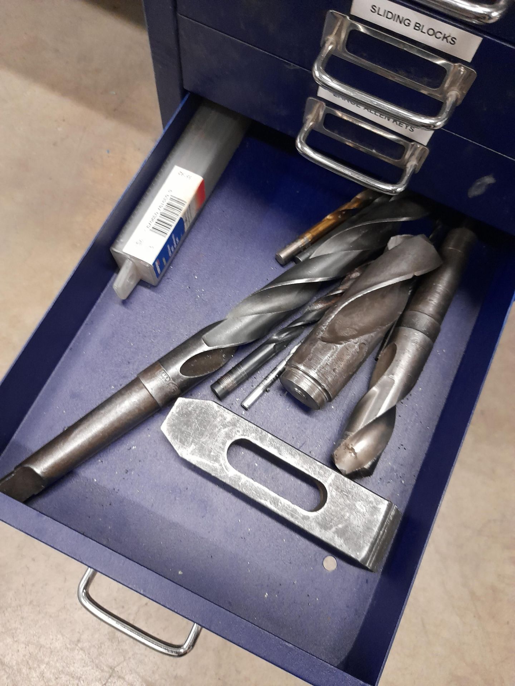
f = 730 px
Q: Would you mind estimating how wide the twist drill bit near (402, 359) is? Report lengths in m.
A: 0.029m.
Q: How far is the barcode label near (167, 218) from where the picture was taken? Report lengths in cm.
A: 53.3cm.
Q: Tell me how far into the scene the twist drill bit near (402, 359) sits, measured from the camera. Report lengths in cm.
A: 50.6cm.
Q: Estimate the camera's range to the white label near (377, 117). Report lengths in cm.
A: 46.7cm.
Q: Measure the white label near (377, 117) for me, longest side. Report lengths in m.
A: 0.077m.
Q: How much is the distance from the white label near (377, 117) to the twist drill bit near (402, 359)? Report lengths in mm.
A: 162mm.
